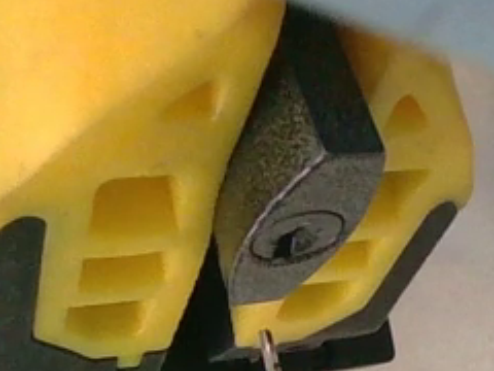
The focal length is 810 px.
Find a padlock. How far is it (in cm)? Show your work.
Pixel: (297, 196)
Edge pixels: (236, 148), (371, 199)
Apparent size = √((371 - 236)² + (199 - 148)²) = 144 px
Physical size ≈ 1.5 cm
Distance = focal length · physical size / apparent size = 810 · 1.5 / 144 = 8.4 cm
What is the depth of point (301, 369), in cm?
14.7
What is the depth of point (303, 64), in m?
0.079
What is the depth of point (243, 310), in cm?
11.0
